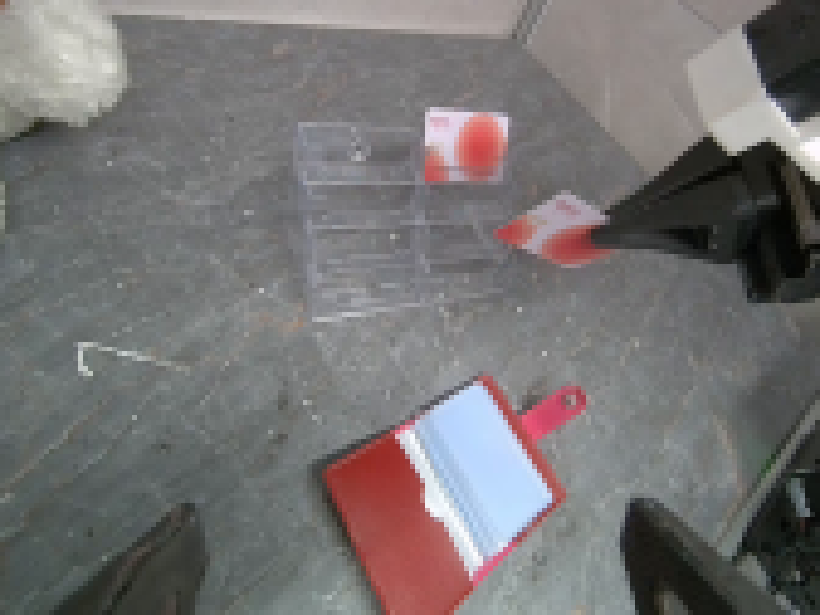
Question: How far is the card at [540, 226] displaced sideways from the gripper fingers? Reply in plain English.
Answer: I need to move sideways to line up with the card at [540, 226], and the move is 7.5 centimeters to the right.

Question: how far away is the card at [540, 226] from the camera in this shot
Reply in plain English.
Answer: The camera is separated from the card at [540, 226] by 25.5 centimeters.

